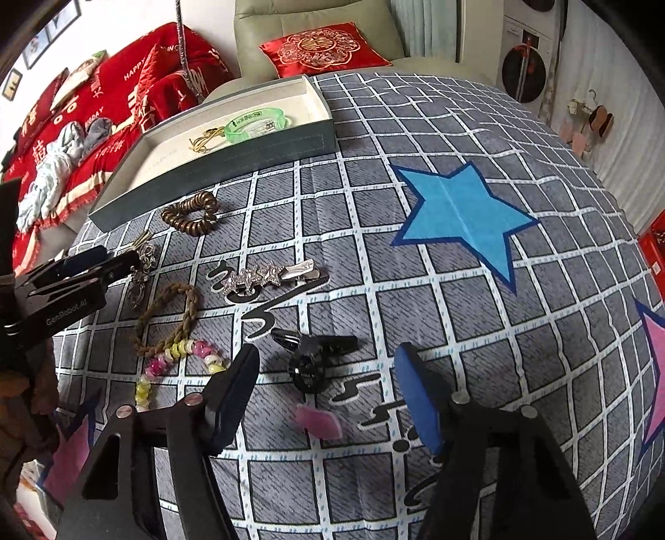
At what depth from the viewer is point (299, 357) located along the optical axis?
11.5cm

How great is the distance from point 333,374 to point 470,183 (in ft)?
0.61

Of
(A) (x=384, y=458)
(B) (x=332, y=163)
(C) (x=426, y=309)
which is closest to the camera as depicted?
(A) (x=384, y=458)

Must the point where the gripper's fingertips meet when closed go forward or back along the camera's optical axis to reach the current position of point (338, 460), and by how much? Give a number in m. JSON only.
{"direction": "back", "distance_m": 0.029}

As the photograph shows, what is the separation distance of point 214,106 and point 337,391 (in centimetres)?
41.7

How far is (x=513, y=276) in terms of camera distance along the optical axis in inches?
5.32

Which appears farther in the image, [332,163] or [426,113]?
[426,113]

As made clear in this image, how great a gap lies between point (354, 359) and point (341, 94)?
14.45 inches

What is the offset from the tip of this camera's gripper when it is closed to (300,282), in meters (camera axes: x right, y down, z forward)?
(-0.016, -0.037, 0.023)

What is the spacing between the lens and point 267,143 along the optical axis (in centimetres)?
19.4

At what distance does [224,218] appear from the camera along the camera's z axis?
19.0 centimetres

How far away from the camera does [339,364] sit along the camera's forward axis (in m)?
0.12

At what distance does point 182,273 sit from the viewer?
0.17m

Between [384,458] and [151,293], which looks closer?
[384,458]

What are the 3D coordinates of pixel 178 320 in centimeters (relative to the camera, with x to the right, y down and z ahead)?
(-9.8, 2.4, 14.9)

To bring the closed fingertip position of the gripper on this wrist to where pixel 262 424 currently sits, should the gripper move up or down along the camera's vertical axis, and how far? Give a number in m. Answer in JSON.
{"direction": "down", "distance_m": 0.035}

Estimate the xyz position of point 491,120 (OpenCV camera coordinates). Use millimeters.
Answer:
(229, -226, 243)

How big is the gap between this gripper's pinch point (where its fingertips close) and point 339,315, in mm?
22

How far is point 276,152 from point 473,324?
0.20 metres

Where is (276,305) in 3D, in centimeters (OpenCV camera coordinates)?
(-2.8, 1.2, 14.6)

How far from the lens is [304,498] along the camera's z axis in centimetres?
9.1

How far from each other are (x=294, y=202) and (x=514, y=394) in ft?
0.64

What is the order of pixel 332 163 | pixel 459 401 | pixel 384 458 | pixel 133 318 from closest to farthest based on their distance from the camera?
pixel 459 401, pixel 384 458, pixel 133 318, pixel 332 163

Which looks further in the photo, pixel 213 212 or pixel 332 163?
pixel 332 163

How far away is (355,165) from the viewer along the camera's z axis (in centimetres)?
20.2

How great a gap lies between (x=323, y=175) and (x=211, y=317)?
0.463 ft

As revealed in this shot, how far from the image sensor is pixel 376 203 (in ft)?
0.58
